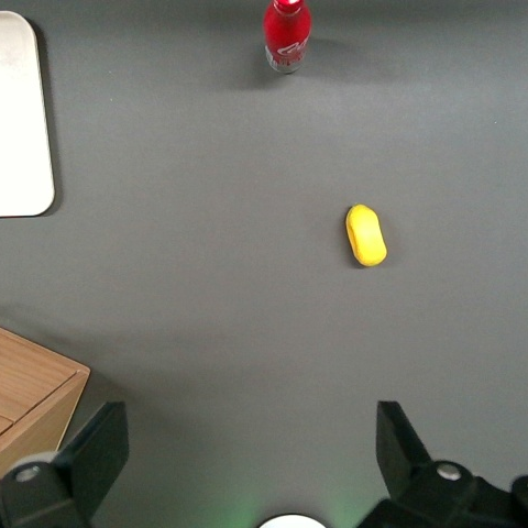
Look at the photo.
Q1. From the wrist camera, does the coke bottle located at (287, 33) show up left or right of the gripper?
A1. Right.

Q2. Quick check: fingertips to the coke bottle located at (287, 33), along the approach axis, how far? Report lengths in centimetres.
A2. 31 cm.

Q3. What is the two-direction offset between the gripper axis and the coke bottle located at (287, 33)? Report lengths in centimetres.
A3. 2 cm right, 25 cm up.

